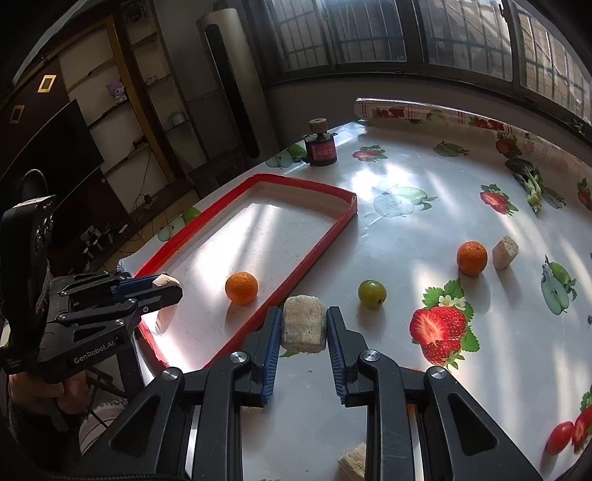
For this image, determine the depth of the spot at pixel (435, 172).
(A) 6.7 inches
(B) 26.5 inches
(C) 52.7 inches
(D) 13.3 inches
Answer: D
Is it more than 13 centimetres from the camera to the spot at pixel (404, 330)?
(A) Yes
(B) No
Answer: A
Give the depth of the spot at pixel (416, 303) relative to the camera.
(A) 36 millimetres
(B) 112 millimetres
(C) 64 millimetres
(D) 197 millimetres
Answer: D
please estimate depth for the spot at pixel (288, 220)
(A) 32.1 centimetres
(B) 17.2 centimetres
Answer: A
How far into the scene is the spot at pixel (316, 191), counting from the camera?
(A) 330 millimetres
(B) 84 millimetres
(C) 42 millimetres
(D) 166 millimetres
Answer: A
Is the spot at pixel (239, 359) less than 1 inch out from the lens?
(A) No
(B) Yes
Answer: A
